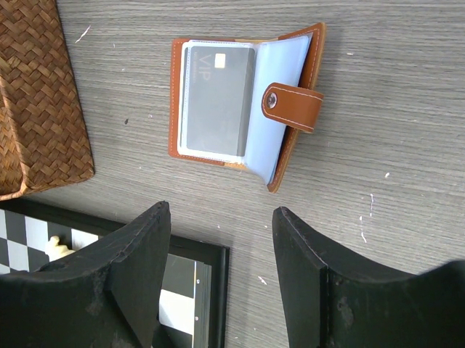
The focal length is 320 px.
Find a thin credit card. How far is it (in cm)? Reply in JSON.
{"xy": [217, 87], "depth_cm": 25.7}
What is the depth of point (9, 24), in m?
0.275
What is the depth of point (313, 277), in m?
0.078
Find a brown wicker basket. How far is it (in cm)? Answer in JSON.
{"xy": [3, 146], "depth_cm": 39.5}
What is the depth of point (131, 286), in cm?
8.8
